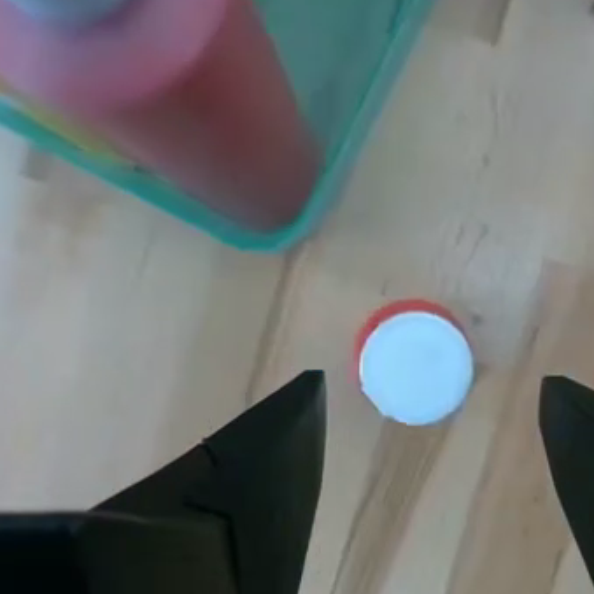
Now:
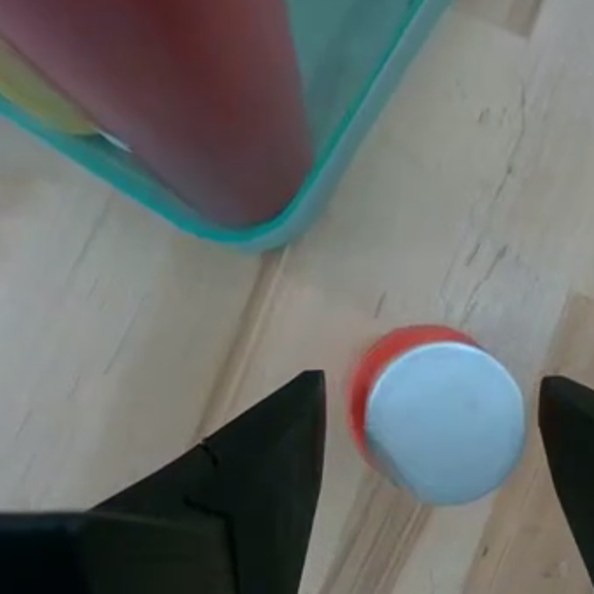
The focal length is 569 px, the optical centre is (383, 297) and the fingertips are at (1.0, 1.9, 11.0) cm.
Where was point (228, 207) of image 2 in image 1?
[255, 216]
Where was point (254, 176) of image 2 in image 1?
[272, 194]
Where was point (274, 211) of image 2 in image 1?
[292, 216]
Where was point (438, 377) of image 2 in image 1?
[407, 339]
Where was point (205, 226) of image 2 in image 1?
[239, 235]
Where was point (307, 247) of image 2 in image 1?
[323, 240]
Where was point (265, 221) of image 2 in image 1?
[285, 226]
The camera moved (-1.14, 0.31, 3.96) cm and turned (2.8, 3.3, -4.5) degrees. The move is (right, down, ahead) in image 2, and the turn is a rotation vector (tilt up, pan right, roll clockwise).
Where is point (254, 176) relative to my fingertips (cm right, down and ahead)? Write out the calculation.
In image 1: (272, 194)
Lens distortion: small
Corrected for the turn = (272, 194) rotated by (-2.8, -3.3, 4.5) degrees = (246, 212)
Parallax in y = 212 - 176 = 36 px
Pixels from centre = 212 - 297 = -85 px
Depth = (focal length * move down - pixels from centre * move ahead) / parallax = (569 * 0.31 - (-85) * 3.96) / 36 = (176.39 - (-336.6)) / 36 = 512.99 / 36 = 14.2 cm
Right of the camera = (x - centre x) * depth / focal length = (254 - 383) * 14.2 / 569 = -3.2 cm
Down from the camera = (y - centre y) * depth / focal length = (176 - 297) * 14.2 / 569 = -3.0 cm
Offset = (right, down, depth) - fingertips = (-3.2, -3.0, 14.2) - (1.0, 1.9, 11.0) = (-4.2, -4.9, 3.2) cm
Would the fingertips close on that exact spot? no
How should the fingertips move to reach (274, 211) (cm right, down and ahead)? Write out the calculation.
In image 1: (292, 216)
Lens distortion: small
Corrected for the turn = (292, 216) rotated by (-2.8, -3.3, 4.5) degrees = (264, 235)
Parallax in y = 235 - 211 = 24 px
Pixels from centre = 235 - 297 = -62 px
Depth = (focal length * move down - pixels from centre * move ahead) / parallax = (569 * 0.31 - (-62) * 3.96) / 24 = (176.39 - (-245.52)) / 24 = 421.91 / 24 = 17.6 cm
Right of the camera = (x - centre x) * depth / focal length = (274 - 383) * 17.6 / 569 = -3.4 cm
Down from the camera = (y - centre y) * depth / focal length = (211 - 297) * 17.6 / 569 = -2.7 cm
Offset = (right, down, depth) - fingertips = (-3.4, -2.7, 17.6) - (1.0, 1.9, 11.0) = (-4.4, -4.6, 6.6) cm
Would the fingertips close on that exact spot? no
